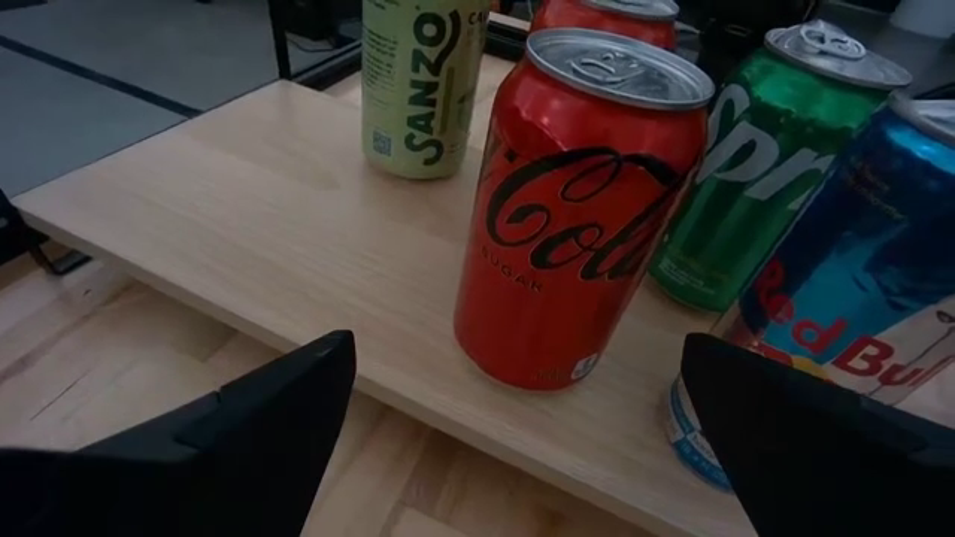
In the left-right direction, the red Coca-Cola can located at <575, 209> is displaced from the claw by 1.6 cm to the right.
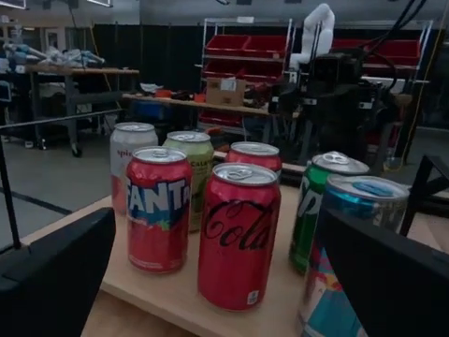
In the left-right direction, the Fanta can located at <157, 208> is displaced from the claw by 4.4 cm to the left.
